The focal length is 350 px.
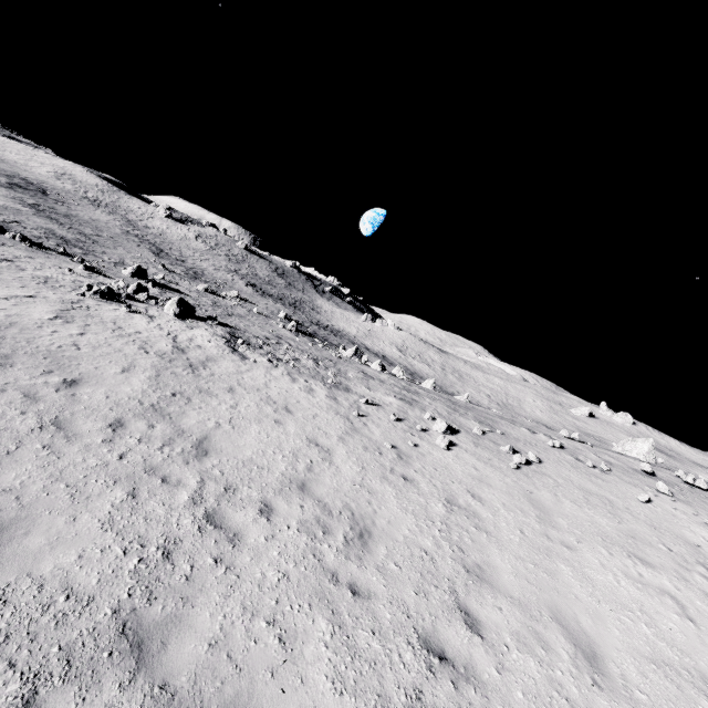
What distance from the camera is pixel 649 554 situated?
30.2 ft

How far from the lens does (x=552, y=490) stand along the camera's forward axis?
1150 cm

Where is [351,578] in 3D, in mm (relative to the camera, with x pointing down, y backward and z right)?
(3881, -6133, -48)

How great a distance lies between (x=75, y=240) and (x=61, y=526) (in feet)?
143

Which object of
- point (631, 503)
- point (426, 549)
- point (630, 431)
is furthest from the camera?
point (630, 431)

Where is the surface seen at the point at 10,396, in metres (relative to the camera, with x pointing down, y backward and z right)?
(0.94, -7.80, -7.57)

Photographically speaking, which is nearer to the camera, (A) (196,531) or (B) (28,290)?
(A) (196,531)

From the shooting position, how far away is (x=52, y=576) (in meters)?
4.61

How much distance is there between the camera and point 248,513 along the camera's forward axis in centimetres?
685

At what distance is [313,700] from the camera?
4.29m

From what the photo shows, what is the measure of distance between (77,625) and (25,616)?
57 cm

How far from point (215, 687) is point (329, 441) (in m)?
6.67

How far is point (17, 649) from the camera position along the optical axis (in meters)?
3.81

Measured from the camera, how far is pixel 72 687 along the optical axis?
369cm

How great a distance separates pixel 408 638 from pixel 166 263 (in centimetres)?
5568

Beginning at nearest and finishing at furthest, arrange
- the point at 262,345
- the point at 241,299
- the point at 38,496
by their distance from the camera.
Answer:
the point at 38,496
the point at 262,345
the point at 241,299

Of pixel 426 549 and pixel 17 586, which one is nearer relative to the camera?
pixel 17 586

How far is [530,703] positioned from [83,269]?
32.7 metres

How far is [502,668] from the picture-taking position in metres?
5.38

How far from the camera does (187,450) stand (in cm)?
812

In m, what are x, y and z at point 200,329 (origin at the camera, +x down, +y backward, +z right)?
(-1.37, -19.55, -8.46)

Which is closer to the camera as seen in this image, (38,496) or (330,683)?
(330,683)

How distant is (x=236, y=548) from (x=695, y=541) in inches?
507
